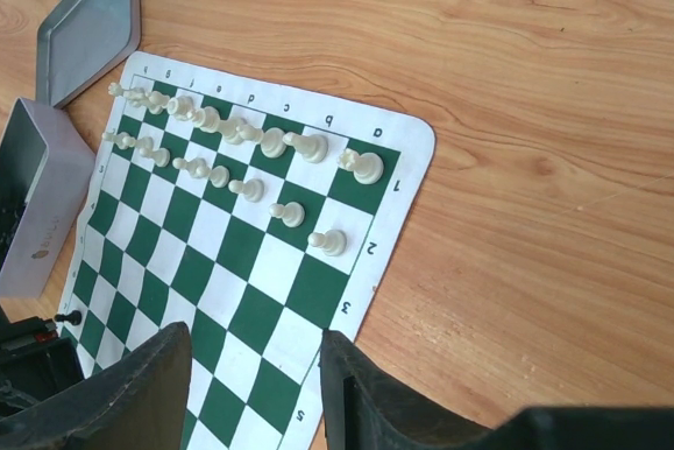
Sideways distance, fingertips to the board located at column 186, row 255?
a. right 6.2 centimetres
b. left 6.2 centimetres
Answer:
b. left 6.2 centimetres
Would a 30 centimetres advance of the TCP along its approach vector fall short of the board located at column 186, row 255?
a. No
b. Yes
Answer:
a. No
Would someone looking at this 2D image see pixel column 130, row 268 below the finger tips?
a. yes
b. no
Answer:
b. no
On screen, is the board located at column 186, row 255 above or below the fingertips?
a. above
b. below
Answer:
a. above
